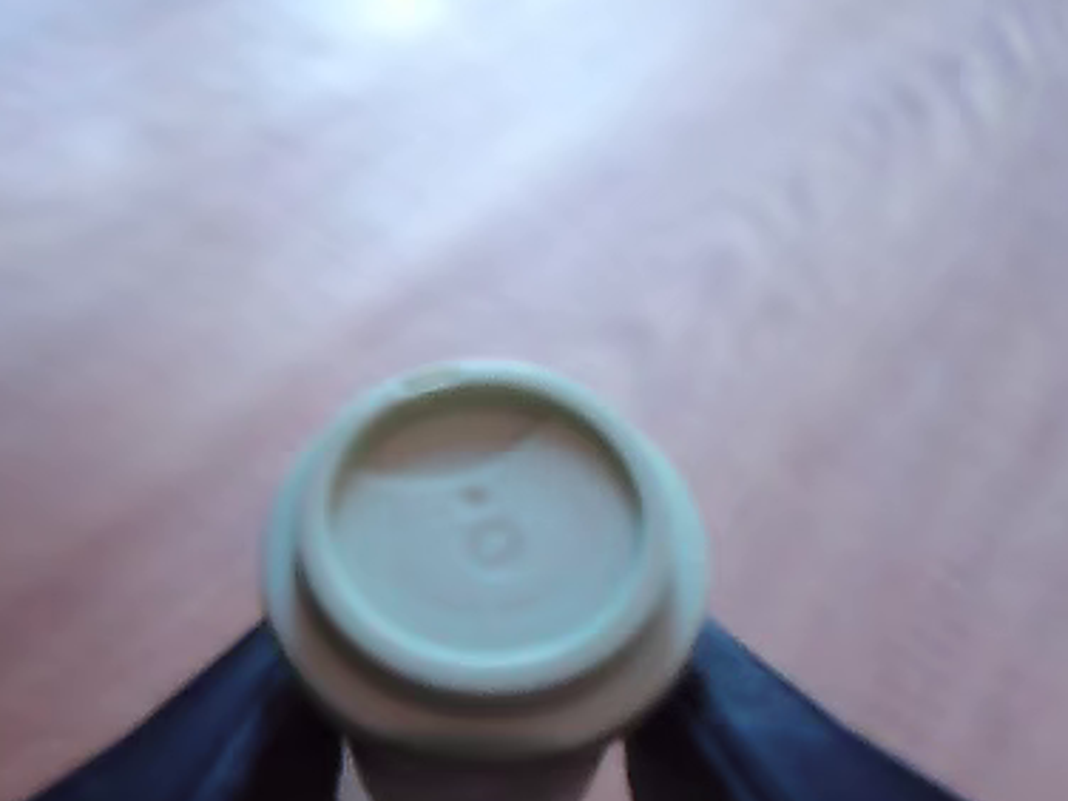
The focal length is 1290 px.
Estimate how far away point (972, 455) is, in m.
0.29
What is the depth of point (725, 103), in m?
0.40
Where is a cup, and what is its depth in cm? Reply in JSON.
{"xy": [487, 549], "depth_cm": 9.7}
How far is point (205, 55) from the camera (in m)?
0.41
